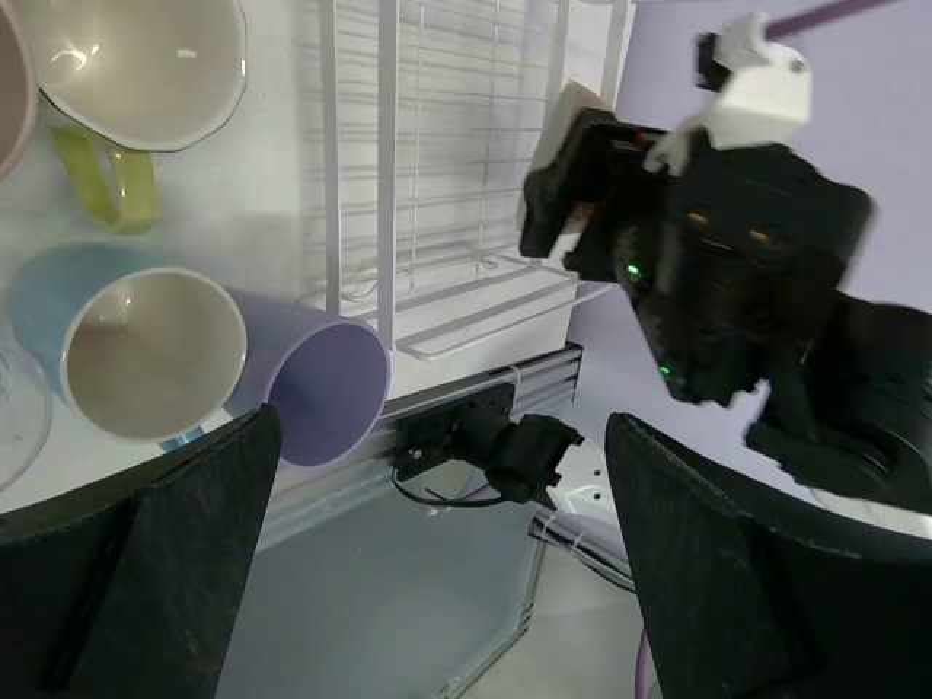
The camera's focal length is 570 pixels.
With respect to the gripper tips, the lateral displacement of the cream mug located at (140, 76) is 6 inches to the left.
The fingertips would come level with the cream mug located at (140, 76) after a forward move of 7 inches.
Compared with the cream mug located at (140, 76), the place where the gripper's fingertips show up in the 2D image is lower.
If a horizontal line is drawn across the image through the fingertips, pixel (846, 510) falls below it.
